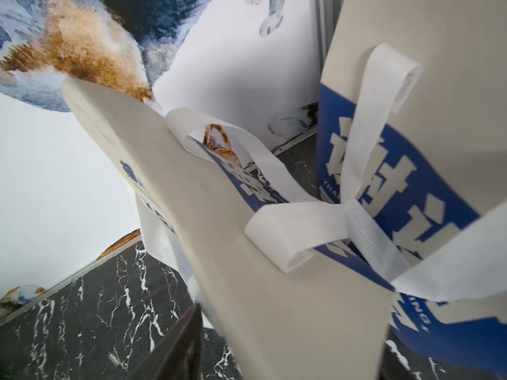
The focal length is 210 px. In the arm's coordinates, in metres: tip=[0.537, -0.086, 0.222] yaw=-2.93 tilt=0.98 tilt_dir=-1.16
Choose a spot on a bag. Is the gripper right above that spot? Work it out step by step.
Bag: pixel (471, 149)
Where the gripper would land: (318, 314)
Offset right in the picture ≈ 0.096 m
Offset up in the picture ≈ 0.063 m
Picture right, in the arm's axes = (cos(yaw), sin(yaw)) = (cos(-2.93), sin(-2.93)) = (-0.978, -0.210)
Picture up, in the arm's axes = (-sin(yaw), cos(yaw)) = (0.210, -0.978)
Move = offset right · picture right + offset up · picture up = 0.096 · (-0.978, -0.210) + 0.063 · (0.210, -0.978) = (-0.081, -0.082) m
Target = tip + move = (0.537, -0.086) + (-0.081, -0.082) = (0.456, -0.168) m
Length of the move = √((-0.081)² + (-0.082)²) = 0.115 m
Lined up (within 0.02 m)? 0.115 ≥ 0.02, so no
